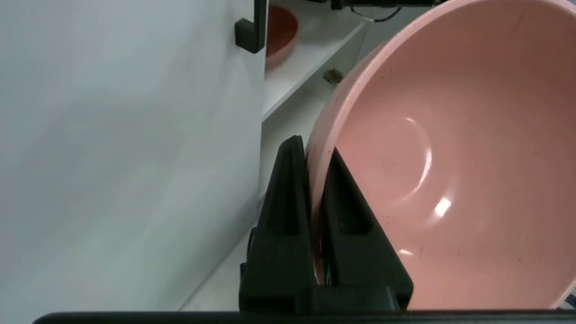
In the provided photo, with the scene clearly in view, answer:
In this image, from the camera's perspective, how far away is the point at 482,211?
0.546 feet

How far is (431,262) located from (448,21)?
12.1 centimetres

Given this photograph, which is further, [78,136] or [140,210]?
[140,210]

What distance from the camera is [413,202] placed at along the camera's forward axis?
0.171 meters

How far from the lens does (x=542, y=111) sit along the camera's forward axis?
148mm

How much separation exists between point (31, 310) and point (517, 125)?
1.038 feet

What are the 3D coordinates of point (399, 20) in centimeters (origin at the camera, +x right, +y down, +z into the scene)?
(21.5, -28.1, 56.4)

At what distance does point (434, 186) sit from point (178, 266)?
31.8cm

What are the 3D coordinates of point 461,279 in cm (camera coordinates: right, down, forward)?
(9.3, 6.1, 15.7)

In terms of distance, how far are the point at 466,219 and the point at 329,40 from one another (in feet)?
1.420

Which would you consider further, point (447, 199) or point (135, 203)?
point (135, 203)

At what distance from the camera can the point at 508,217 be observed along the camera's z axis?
16.2 cm

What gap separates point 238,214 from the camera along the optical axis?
47.1cm

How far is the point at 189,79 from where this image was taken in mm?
213

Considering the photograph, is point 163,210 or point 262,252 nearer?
point 262,252

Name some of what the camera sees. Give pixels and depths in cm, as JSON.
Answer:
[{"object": "pink bowl", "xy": [450, 162], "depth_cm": 17.0}]

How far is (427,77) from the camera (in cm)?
14.7

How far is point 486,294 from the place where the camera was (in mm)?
152
